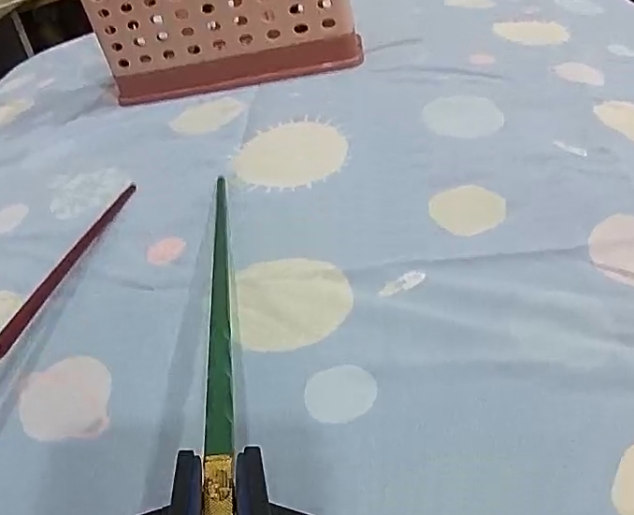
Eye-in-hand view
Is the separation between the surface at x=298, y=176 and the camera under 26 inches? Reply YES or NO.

YES

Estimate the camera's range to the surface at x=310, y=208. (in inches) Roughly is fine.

The distance between the lens and the surface at x=310, y=208 is 11 inches.

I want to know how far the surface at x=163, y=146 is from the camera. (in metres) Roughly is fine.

Measured from the camera, the surface at x=163, y=146 is 0.35 metres away.

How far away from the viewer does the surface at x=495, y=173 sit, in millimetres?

The camera sees the surface at x=495, y=173 at a depth of 273 millimetres.

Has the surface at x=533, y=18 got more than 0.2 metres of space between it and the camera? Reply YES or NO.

YES

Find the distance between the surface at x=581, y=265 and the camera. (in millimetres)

The z-distance from the camera to the surface at x=581, y=265 is 220 millimetres.

